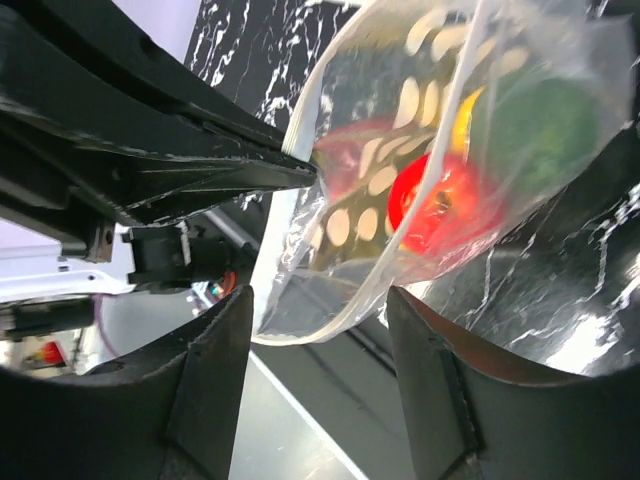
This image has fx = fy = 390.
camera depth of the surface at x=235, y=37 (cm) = 55.6
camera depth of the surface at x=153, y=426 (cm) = 6.3
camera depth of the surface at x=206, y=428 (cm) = 9.1
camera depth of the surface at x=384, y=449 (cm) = 41.4
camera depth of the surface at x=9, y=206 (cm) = 11.6
